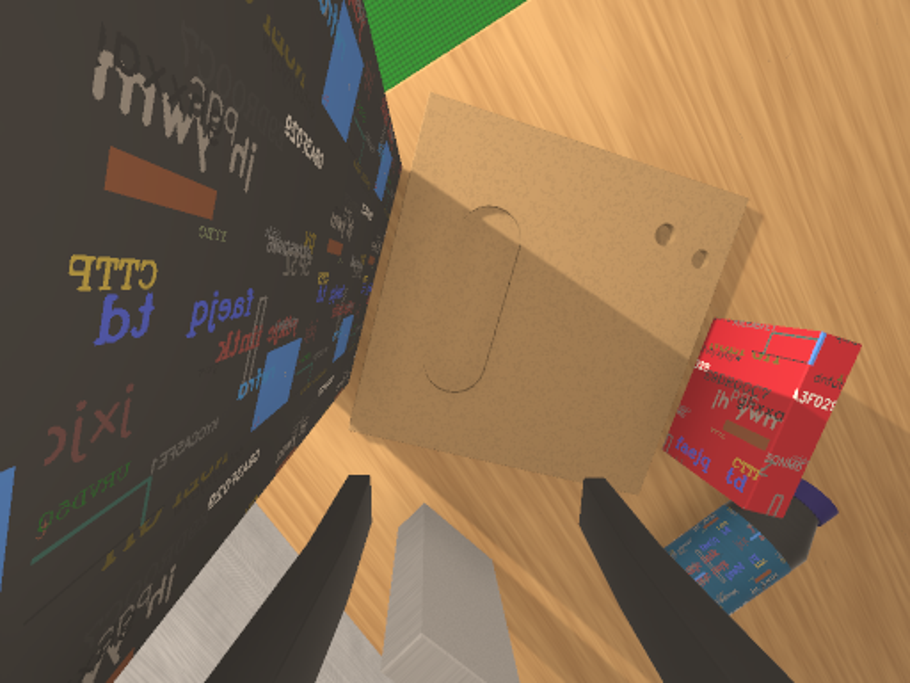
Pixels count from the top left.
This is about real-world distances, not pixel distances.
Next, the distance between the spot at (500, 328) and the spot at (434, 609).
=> About 15 cm.
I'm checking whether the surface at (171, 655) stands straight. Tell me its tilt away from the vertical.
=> About 0°.
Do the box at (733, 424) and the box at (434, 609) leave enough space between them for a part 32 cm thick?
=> No.
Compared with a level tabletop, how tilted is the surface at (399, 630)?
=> About 90°.
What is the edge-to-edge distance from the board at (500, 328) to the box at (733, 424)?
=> About 1 cm.
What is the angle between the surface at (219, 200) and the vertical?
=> About 0°.
